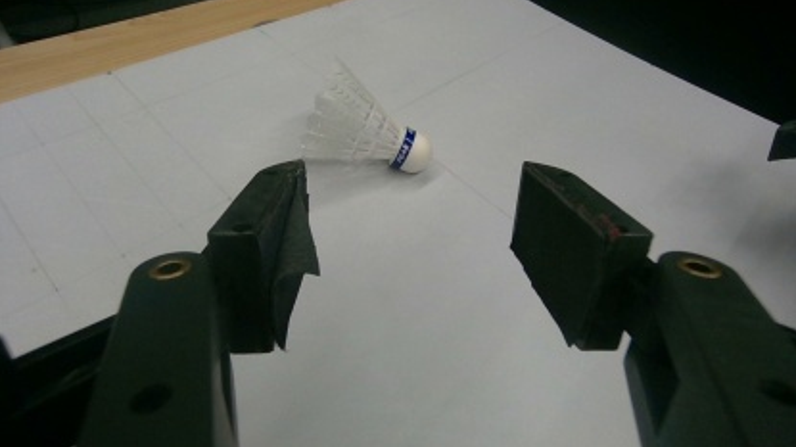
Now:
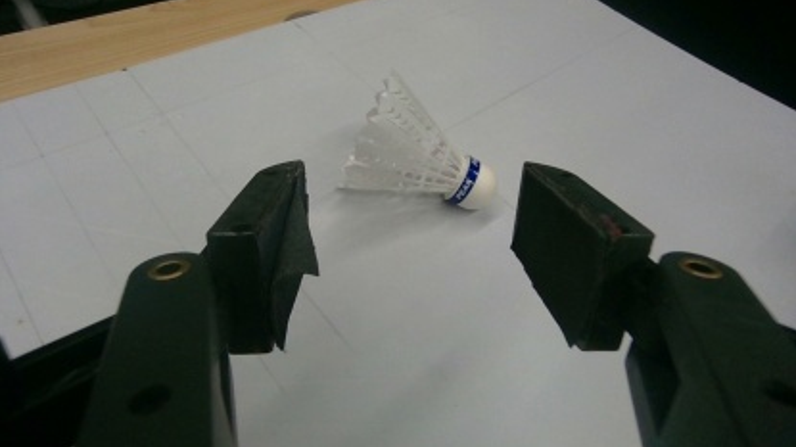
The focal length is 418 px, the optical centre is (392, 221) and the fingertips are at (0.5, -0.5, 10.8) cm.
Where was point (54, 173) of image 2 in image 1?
[53, 157]
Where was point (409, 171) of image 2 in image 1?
[357, 142]
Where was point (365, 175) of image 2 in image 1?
[319, 147]
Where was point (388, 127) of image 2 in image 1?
[339, 109]
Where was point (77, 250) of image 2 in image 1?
[78, 216]
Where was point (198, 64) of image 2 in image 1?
[174, 66]
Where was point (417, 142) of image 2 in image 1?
[364, 120]
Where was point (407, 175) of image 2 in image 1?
[355, 146]
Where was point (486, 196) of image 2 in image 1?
[422, 159]
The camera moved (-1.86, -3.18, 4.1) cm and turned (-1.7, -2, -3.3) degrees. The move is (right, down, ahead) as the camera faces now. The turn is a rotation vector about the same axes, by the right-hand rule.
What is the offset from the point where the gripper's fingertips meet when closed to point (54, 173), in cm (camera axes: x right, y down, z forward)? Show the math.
In image 1: (53, 157)
Lens distortion: small
Corrected for the turn = (53, 157) rotated by (1.7, 2, 3.3) degrees = (79, 128)
Shift in y = 128 − 173 = -45 px
Pixels from centre = 128 − 221 = -93 px
Depth = (focal length × move down − pixels from centre × move ahead) ÷ shift = (418 × (-3.18) − (-93) × 4.1) ÷ (-45) = (-1329.24 − (-381.3)) ÷ (-45) = -947.94 ÷ (-45) = 21.1 cm
Right of the camera ≈ -17.3 cm
Down from the camera ≈ -2.4 cm
From the fingertips = (right, down, depth) − fingertips = (-17.3, -2.4, 21.1) − (0.5, -0.5, 10.8) = (-17.8, -1.9, 10.3) cm
Between the fingers? no
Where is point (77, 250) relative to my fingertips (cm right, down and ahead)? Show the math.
In image 1: (78, 216)
Lens distortion: small
Corrected for the turn = (78, 216) rotated by (1.7, 2, 3.3) degrees = (101, 187)
Shift in y = 187 − 250 = -63 px
Pixels from centre = 187 − 221 = -34 px
Depth = (focal length × move down − pixels from centre × move ahead) ÷ shift = (418 × (-3.18) − (-34) × 4.1) ÷ (-63) = (-1329.24 − (-139.4)) ÷ (-63) = -1189.84 ÷ (-63) = 18.9 cm
Right of the camera ≈ -14.4 cm
Down from the camera ≈ 1.3 cm
From the fingertips = (right, down, depth) − fingertips = (-14.4, 1.3, 18.9) − (0.5, -0.5, 10.8) = (-14.9, 1.8, 8.1) cm
Between the fingers? no
